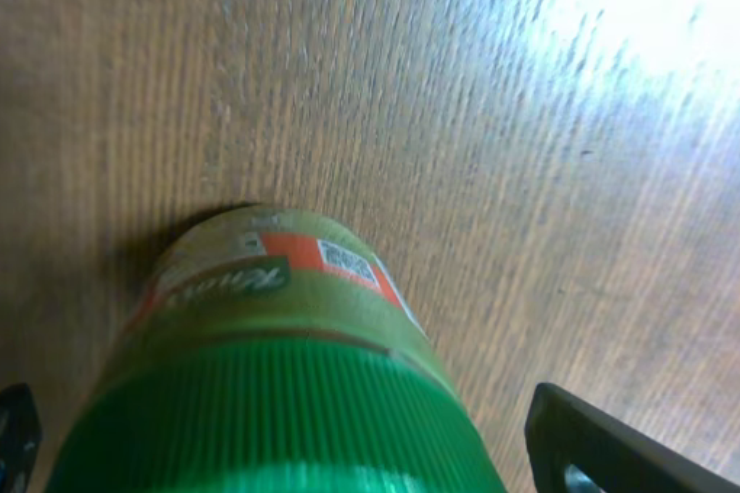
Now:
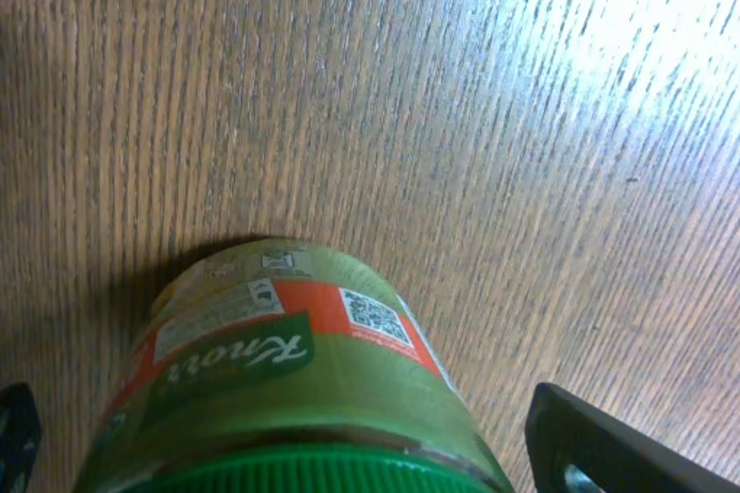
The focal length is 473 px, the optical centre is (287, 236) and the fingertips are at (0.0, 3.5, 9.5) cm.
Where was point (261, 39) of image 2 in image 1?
[250, 27]
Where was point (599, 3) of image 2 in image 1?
out of view
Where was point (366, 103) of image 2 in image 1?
[344, 83]
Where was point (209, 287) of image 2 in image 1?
[203, 242]
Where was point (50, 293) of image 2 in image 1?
[63, 258]
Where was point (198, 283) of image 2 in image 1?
[194, 240]
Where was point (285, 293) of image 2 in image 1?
[268, 241]
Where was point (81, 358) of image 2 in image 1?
[91, 318]
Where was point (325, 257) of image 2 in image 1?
[307, 217]
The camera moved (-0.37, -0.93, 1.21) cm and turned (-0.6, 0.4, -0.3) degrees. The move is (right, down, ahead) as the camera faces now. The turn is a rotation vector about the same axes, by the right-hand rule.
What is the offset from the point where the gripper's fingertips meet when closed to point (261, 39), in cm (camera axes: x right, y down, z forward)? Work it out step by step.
Match in image 1: (250, 27)
Lens distortion: small, but the parallax is too slight for a reliable depth
Depth by eye: about 9.1 cm
Right of the camera = (x - centre x) * depth / focal length = (261 - 287) * 9.1 / 473 = -0.5 cm
Down from the camera = (y - centre y) * depth / focal length = (39 - 236) * 9.1 / 473 = -3.8 cm
From the fingertips = (right, down, depth) - fingertips = (-0.5, -3.8, 9.1) - (0.0, 3.5, 9.5) = (-0.5, -7.3, -0.4) cm
Between the fingers? no
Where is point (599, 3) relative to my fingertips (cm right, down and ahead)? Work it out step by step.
Match in image 1: out of view, so can't triangulate
Depth by eye: about 9.3 cm
Right of the camera = (x - centre x) * depth / focal length = (599 - 287) * 9.3 / 473 = 6.1 cm
Down from the camera = (y - centre y) * depth / focal length = (3 - 236) * 9.3 / 473 = -4.6 cm
From the fingertips = (right, down, depth) - fingertips = (6.1, -4.6, 9.3) - (0.0, 3.5, 9.5) = (6.1, -8.1, -0.2) cm
Between the fingers? no
